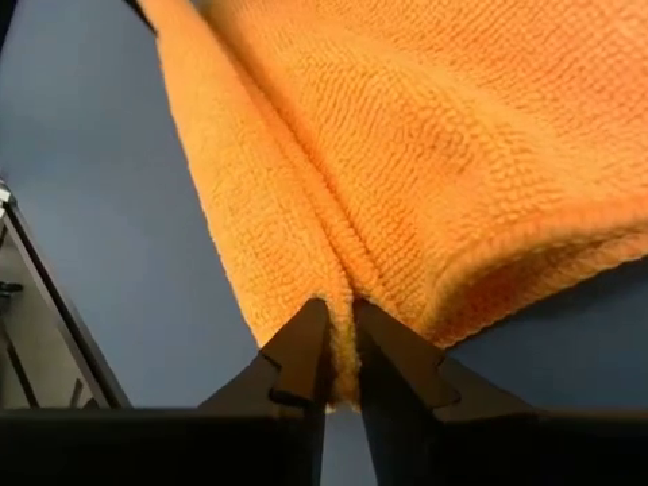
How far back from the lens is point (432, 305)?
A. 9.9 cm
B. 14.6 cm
A
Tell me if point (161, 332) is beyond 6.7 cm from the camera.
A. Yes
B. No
A
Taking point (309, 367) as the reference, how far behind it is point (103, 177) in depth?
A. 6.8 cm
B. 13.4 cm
B
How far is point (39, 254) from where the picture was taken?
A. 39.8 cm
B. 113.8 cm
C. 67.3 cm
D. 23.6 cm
D
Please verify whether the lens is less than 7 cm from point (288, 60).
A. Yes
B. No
B
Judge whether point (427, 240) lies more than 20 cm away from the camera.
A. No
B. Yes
A
